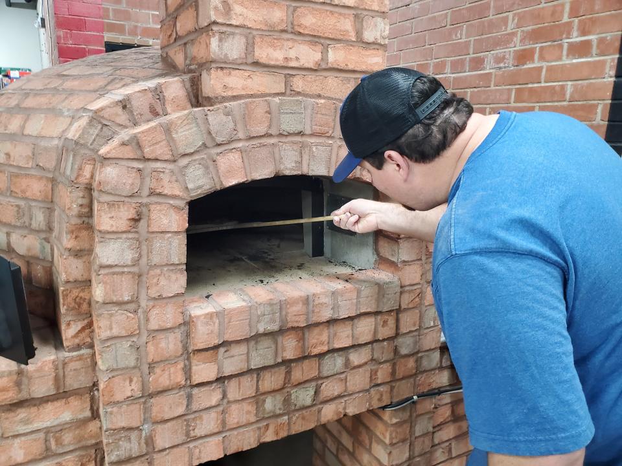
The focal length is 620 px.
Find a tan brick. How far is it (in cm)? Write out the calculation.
Pixel: (240, 83)
Endpoints: (201, 81), (284, 83)
Size in pixels = √((284 − 201)² + (83 − 81)²) = 83 px
Real size ≈ 17.4 cm
Distance = focal length × real size ÷ size in pixels = 620 × 17.4 ÷ 83 = 130.0 cm
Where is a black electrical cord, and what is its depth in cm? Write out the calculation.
Pixel: (421, 395)
Endpoints: (380, 408), (461, 386)
Size in pixels = √((461 − 380)² + (408 − 386)²) = 84 px
Real size ≈ 21.5 cm
Distance = focal length × real size ÷ size in pixels = 620 × 21.5 ÷ 84 = 158.7 cm
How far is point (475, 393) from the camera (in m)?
0.924
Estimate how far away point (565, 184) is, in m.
0.927
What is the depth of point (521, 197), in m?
0.907
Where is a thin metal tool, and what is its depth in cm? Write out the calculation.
Pixel: (254, 224)
Endpoints: (186, 231), (332, 218)
Size in pixels = √((332 − 186)² + (231 − 218)²) = 147 px
Real size ≈ 37.3 cm
Distance = focal length × real size ÷ size in pixels = 620 × 37.3 ÷ 147 = 157.3 cm
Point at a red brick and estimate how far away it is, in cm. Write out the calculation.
Pixel: (574, 110)
Endpoints: (539, 107), (596, 112)
Size in pixels = √((596 − 539)² + (112 − 107)²) = 57 px
Real size ≈ 16.4 cm
Distance = focal length × real size ÷ size in pixels = 620 × 16.4 ÷ 57 = 178.4 cm
